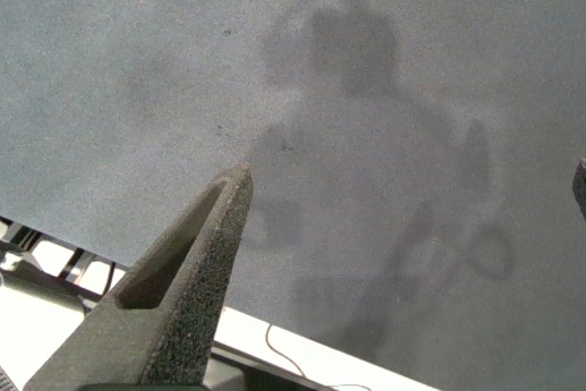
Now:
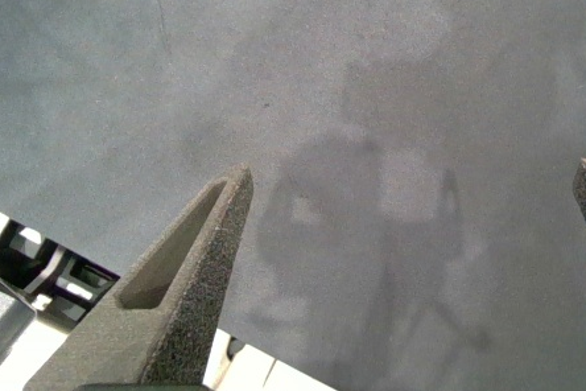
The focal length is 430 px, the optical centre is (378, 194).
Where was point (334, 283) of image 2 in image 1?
[330, 245]
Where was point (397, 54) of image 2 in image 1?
out of view
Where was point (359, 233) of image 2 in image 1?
[357, 188]
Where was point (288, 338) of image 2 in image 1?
[281, 304]
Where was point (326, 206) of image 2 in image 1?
[315, 159]
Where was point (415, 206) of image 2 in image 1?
[424, 155]
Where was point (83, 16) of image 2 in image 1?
out of view
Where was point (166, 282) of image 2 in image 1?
on the gripper
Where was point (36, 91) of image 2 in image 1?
out of view
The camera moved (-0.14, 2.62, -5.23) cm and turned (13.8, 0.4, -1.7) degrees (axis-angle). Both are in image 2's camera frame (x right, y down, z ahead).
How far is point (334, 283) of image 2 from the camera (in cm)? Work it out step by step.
In image 1: (330, 245)
Lens distortion: small
With the camera's turn undone = (330, 245) rotated by (-13.8, -0.4, 1.7) degrees = (321, 354)
Parallax in y = 354 - 283 = 71 px
Pixels from centre = 354 - 194 = 160 px
Depth = (focal length × move down - pixels from centre × move ahead) / parallax = (430 × 2.62 - 160 × (-5.23)) / 71 = (1126.6 - (-836.8)) / 71 = 1963.4 / 71 = 27.7 cm
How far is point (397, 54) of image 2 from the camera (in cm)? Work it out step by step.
In image 1: out of view, so can't triangulate
Estimated depth ≈ 26.0 cm
